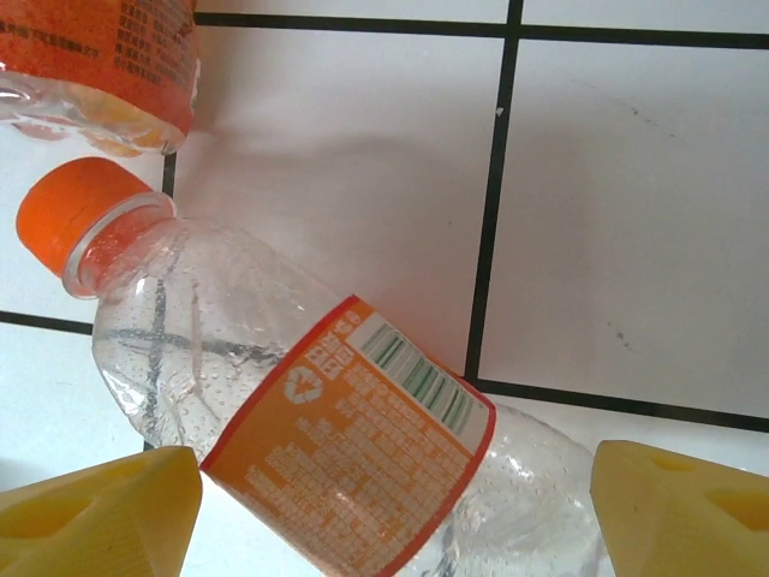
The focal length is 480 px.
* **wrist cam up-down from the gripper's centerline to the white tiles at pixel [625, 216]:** 33 millimetres up
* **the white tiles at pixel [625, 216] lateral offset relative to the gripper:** 64 millimetres to the right
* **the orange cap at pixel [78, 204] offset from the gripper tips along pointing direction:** 32 millimetres
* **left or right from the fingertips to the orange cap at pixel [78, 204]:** left
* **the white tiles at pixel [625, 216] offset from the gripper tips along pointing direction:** 58 millimetres
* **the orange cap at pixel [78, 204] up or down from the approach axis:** up
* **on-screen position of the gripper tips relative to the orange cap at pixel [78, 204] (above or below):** below
